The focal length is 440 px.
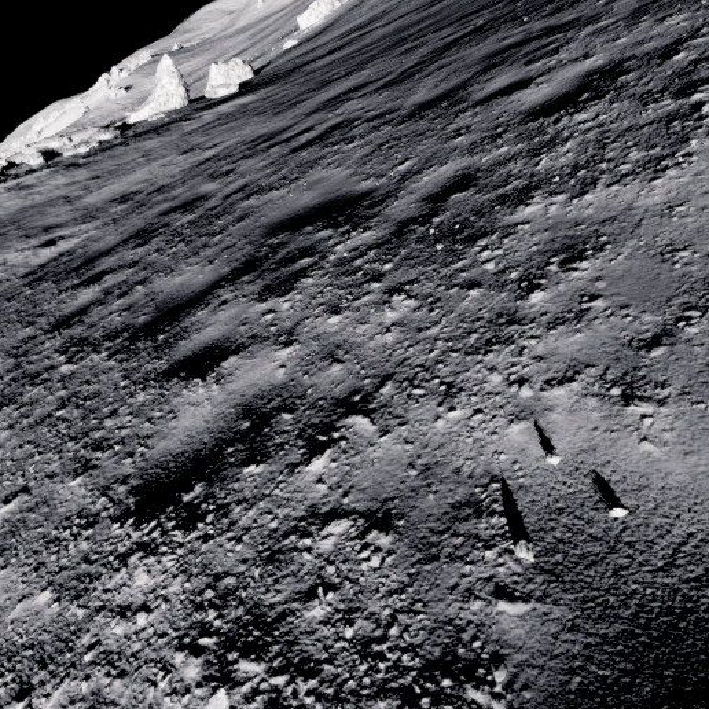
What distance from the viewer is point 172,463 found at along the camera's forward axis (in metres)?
2.52

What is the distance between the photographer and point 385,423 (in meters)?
2.02

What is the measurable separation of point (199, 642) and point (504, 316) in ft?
6.12

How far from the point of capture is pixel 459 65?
6.16 m

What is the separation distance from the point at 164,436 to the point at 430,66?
721 cm

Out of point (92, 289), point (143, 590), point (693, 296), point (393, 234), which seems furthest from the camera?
point (92, 289)

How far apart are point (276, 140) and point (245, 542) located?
7.65 meters

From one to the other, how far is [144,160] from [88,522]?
13.2m

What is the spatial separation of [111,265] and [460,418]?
20.1 feet

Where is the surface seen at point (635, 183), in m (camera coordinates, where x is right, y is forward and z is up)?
(1.61, 2.41, 0.98)

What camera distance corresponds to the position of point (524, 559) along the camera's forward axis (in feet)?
4.60

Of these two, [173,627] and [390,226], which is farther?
[390,226]

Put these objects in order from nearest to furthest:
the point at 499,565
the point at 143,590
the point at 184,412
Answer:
1. the point at 499,565
2. the point at 143,590
3. the point at 184,412

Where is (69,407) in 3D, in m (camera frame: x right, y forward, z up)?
(-2.30, 3.64, -0.41)

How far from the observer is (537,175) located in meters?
2.95

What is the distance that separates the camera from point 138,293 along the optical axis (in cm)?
499

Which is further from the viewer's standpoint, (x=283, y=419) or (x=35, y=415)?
(x=35, y=415)

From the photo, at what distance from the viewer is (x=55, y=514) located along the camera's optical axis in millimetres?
2683

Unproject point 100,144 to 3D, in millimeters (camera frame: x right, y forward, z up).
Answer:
(-10398, 17813, 8651)

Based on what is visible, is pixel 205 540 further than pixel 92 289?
No

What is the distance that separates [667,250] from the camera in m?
1.97

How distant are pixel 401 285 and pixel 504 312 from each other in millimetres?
770

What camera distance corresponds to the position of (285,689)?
148 cm
